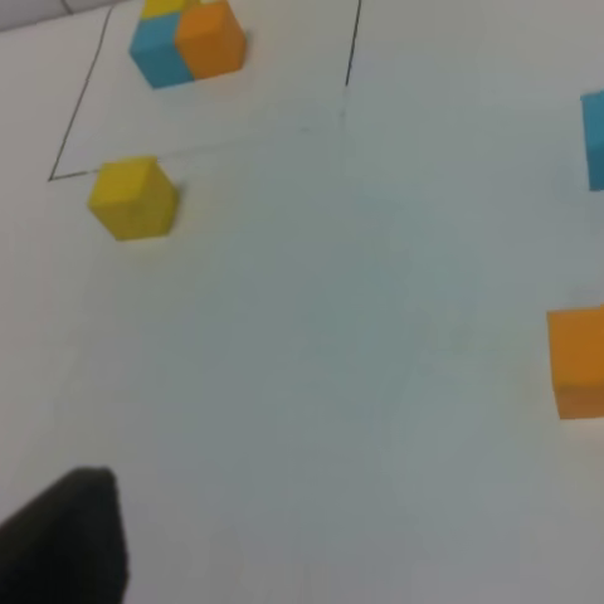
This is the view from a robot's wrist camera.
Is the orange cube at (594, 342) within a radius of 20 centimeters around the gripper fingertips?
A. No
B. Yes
A.

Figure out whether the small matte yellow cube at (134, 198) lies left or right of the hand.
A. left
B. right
A.

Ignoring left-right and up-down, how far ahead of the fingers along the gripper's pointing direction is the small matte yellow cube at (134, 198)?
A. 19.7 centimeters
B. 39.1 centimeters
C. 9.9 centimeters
B.

